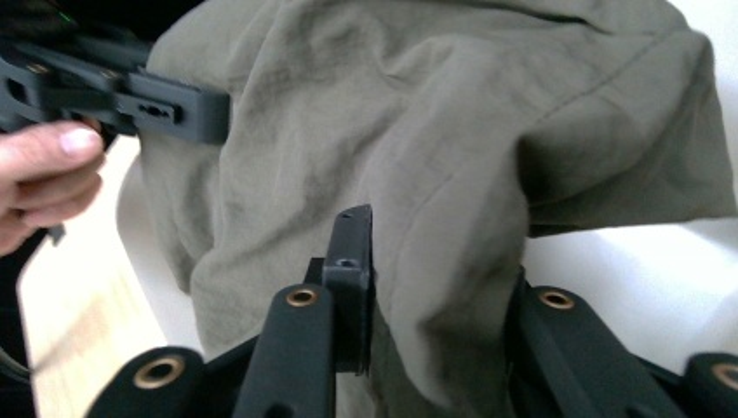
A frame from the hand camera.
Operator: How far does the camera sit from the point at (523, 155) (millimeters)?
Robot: 74 millimeters
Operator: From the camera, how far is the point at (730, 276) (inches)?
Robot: 5.7 inches
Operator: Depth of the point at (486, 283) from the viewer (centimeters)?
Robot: 7.0 centimeters
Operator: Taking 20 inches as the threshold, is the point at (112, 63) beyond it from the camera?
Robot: No
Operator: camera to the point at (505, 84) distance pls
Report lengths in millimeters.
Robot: 81 millimeters
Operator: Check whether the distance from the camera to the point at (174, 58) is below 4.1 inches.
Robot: No
